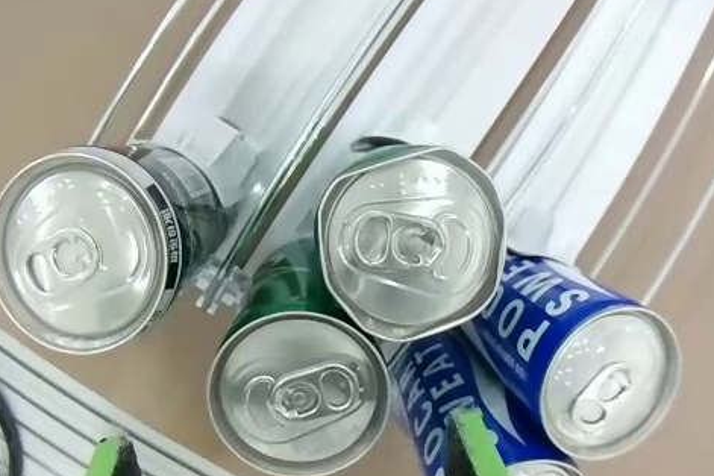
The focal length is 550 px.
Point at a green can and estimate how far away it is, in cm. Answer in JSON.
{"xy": [299, 381], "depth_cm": 14.7}
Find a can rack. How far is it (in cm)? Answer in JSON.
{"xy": [279, 175], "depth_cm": 26.3}
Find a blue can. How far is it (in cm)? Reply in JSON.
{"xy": [593, 361], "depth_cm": 15.2}
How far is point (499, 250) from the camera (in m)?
0.14
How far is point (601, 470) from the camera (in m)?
0.33
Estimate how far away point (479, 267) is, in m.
0.14
